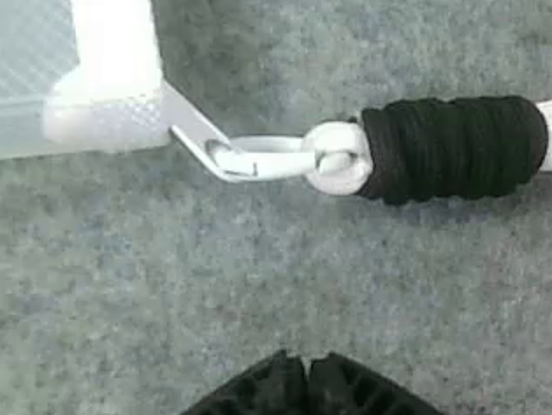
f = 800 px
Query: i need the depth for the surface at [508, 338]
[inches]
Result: around 5.6 inches
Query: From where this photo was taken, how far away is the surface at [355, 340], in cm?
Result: around 14.0 centimetres
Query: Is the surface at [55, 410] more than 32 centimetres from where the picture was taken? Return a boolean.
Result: false
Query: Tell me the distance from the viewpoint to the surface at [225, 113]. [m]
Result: around 0.143 metres
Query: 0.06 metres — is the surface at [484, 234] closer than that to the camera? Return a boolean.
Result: false
